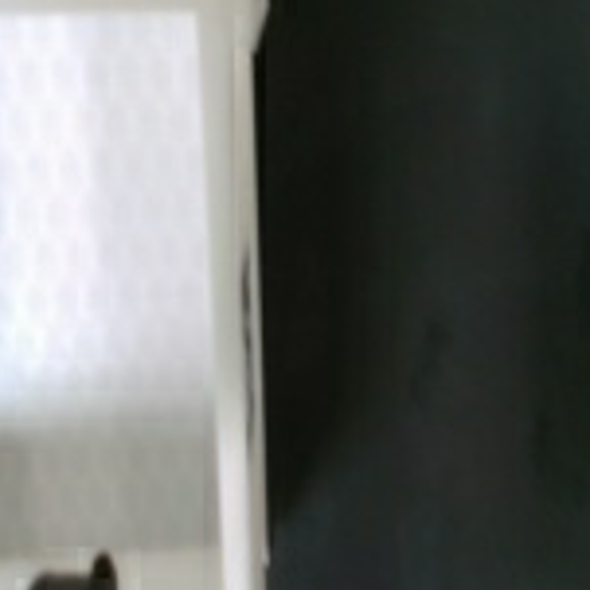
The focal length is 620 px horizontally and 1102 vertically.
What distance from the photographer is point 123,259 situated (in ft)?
0.469

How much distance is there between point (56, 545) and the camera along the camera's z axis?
0.510 ft

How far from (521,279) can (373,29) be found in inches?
1.93

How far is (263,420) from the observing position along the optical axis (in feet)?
0.494

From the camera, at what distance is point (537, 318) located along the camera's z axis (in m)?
0.146

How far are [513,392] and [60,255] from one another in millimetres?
108

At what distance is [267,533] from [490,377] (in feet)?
0.195

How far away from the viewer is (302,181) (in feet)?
0.458

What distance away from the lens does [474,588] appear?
0.159 meters

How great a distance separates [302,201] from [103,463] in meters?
0.060

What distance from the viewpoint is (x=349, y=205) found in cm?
14.1

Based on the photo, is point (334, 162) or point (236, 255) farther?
point (334, 162)

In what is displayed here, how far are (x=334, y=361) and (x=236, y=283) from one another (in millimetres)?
52

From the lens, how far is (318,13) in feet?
0.436

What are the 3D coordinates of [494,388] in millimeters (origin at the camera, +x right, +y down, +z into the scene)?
(49, 13, 149)

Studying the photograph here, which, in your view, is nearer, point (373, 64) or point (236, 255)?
point (236, 255)

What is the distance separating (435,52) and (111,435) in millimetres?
91

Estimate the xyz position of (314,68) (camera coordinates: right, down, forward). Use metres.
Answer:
(0.004, -0.028, 0.135)

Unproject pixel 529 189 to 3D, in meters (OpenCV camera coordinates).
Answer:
(0.054, -0.014, 0.140)

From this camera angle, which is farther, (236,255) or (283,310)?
(283,310)

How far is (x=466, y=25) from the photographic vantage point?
13.3 cm
